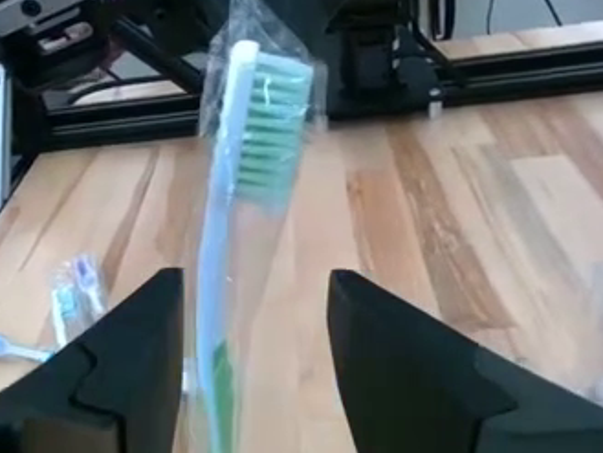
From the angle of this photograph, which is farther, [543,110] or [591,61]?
[591,61]

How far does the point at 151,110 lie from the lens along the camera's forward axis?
64.0 centimetres

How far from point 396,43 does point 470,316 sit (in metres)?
0.312

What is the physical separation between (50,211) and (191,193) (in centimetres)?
13.3

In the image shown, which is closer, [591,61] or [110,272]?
[110,272]

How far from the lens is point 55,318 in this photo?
15.65 inches

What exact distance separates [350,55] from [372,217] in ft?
0.629

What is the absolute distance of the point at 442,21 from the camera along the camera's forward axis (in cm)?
151.0

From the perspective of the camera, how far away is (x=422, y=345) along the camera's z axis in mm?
79

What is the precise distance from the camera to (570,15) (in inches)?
124.51

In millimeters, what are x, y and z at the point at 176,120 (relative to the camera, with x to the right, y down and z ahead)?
(-131, -112, 610)

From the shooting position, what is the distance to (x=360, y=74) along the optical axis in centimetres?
59.1

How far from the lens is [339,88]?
0.607 metres

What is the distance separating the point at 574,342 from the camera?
1.190 ft

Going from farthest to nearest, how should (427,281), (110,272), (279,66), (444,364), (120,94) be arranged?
(120,94), (110,272), (427,281), (279,66), (444,364)

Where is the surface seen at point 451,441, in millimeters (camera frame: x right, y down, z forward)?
(16, 23, 69)

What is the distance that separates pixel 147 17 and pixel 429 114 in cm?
45.9

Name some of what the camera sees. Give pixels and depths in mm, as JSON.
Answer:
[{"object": "wrapped green toothbrush", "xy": [233, 189], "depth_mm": 116}]
